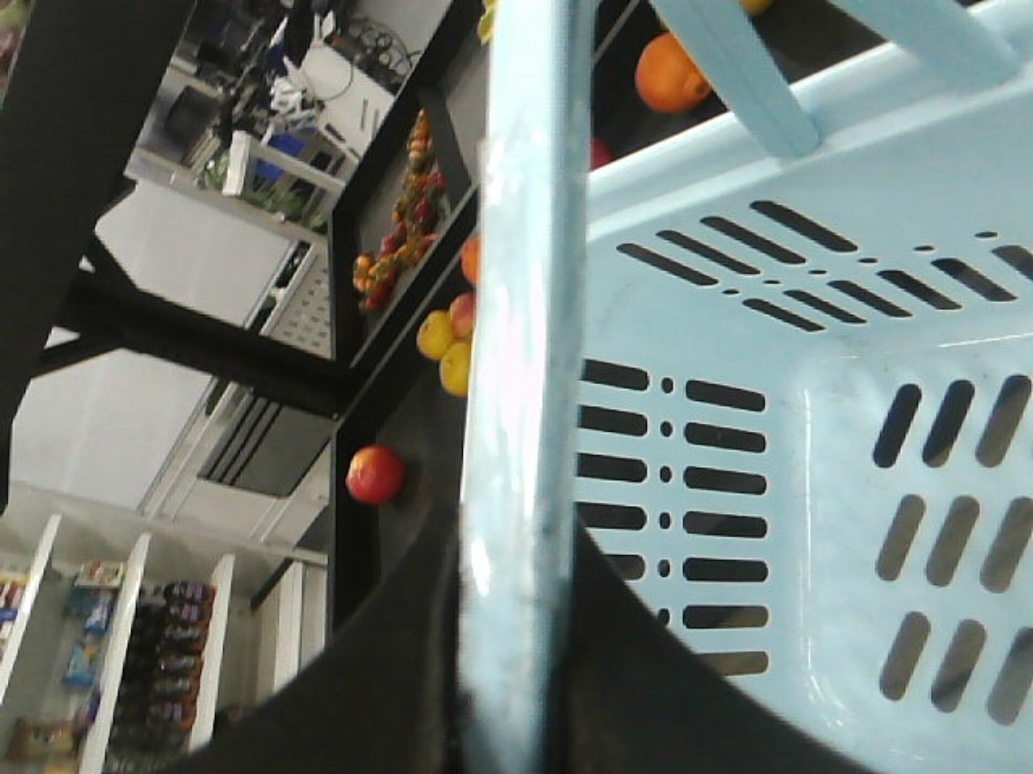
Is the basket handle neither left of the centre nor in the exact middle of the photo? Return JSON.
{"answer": "yes"}
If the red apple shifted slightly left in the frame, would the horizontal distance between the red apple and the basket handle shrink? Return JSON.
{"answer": "no"}
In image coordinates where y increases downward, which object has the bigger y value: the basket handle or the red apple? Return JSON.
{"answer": "the red apple"}
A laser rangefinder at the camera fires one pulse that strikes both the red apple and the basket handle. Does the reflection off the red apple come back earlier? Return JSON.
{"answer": "no"}
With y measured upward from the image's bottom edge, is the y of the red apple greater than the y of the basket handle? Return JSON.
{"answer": "no"}
